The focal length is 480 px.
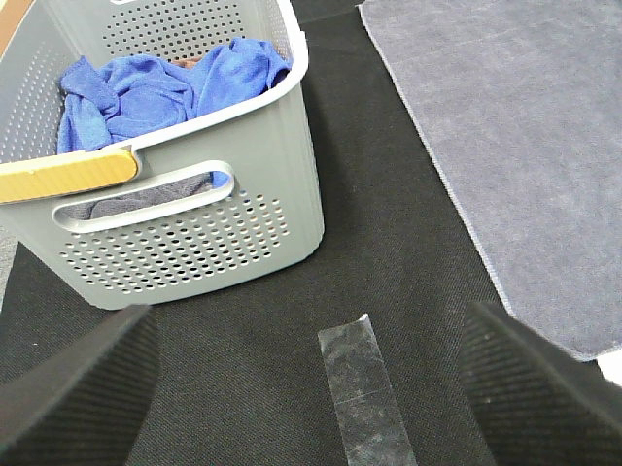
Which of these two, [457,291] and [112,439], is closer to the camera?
[112,439]

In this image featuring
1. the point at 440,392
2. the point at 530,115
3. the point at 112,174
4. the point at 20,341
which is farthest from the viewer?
the point at 530,115

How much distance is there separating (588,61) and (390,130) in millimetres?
247

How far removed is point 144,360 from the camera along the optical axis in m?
0.110

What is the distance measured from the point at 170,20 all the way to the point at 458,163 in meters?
0.382

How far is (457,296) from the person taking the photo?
0.392 metres

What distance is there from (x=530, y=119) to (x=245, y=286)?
1.127 ft

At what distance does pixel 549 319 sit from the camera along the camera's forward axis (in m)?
0.368

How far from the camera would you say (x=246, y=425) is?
0.352 meters

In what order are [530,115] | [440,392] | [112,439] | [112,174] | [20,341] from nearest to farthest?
[112,439] → [112,174] → [440,392] → [20,341] → [530,115]

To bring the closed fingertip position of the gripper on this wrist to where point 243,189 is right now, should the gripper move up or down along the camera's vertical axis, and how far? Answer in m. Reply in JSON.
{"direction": "up", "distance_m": 0.047}

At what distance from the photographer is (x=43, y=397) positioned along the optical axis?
0.249ft

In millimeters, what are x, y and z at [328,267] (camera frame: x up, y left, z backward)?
(-50, -18, -429)

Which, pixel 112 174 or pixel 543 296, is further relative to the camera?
pixel 543 296

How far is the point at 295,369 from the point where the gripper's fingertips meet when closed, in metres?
0.269

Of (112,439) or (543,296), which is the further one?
(543,296)

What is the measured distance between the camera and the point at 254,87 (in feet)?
1.655

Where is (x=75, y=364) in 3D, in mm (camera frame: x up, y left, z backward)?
(-27, 42, -86)

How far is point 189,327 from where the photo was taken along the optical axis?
41.1 cm

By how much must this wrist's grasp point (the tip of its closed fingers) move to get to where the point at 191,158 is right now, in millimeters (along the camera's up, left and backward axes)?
(65, 73, -180)

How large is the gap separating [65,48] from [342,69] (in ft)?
1.083

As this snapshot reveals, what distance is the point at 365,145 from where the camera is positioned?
1.719 feet

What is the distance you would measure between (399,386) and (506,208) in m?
0.195

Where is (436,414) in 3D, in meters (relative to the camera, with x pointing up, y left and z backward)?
(-0.142, -0.089, -0.338)

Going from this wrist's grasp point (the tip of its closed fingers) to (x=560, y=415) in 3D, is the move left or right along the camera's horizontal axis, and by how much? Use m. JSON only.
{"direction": "right", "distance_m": 0.041}

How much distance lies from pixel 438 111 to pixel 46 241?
0.409 metres

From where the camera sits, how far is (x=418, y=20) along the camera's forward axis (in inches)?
26.31
